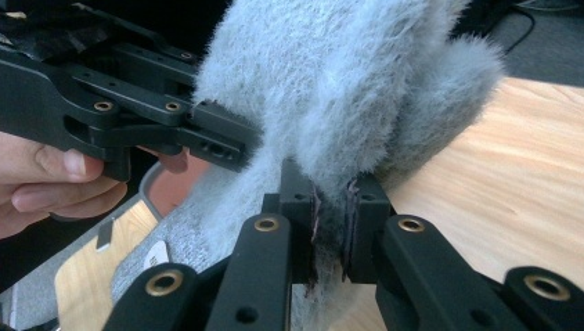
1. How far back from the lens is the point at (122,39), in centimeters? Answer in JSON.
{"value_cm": 15.0}
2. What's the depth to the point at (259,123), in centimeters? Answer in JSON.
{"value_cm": 12.1}
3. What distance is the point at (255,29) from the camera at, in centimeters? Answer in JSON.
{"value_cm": 11.5}
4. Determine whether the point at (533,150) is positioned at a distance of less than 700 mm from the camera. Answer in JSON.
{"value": true}
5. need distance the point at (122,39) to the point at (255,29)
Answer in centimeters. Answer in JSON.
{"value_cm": 8.0}
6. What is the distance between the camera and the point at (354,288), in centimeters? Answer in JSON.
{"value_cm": 9.5}
